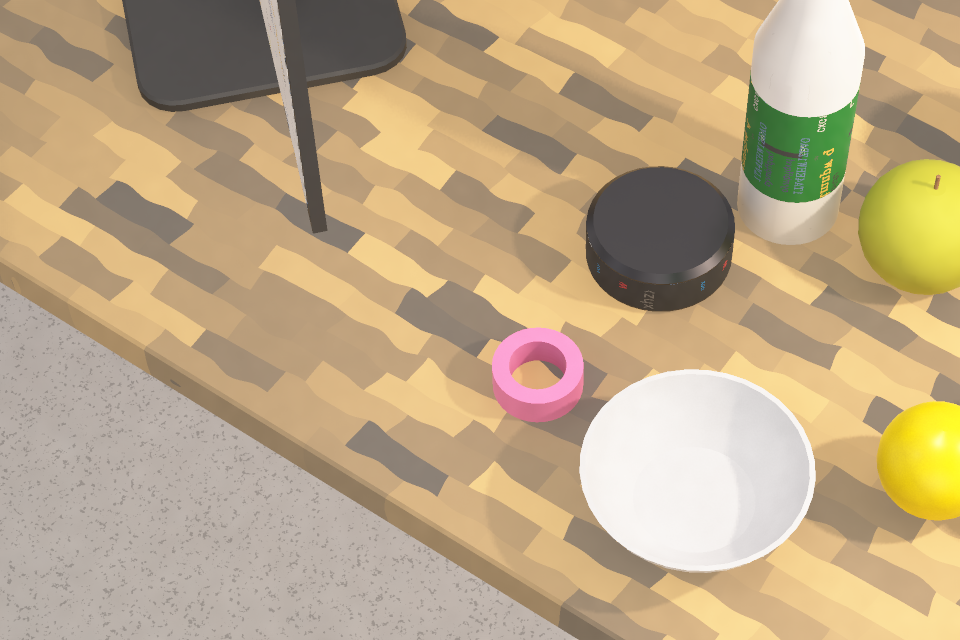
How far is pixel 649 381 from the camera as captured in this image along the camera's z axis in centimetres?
120.6

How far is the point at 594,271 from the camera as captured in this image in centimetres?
128.0

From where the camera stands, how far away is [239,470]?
231.6 centimetres

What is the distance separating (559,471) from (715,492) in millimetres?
86

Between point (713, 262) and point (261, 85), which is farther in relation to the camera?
point (261, 85)

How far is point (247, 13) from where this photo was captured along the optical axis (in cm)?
140.6

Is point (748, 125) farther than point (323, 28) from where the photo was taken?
No

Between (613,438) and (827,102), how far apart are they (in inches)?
8.44

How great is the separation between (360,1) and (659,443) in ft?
1.225

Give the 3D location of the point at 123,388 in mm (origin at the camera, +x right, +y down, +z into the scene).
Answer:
(-381, 73, 2379)

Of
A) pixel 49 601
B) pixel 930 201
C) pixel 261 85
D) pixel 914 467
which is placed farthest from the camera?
pixel 49 601

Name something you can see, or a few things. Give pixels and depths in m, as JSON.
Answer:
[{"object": "can", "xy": [659, 238], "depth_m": 1.264}, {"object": "ball", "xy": [923, 460], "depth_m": 1.150}]

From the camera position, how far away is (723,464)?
121.3 centimetres

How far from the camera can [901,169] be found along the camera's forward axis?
49.22 inches

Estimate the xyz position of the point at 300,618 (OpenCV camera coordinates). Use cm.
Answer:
(-17.8, 29.7, 221.5)

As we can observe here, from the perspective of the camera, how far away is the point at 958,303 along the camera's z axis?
1.275 m

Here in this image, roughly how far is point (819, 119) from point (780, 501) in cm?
20.8

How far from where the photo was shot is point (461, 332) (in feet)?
4.176
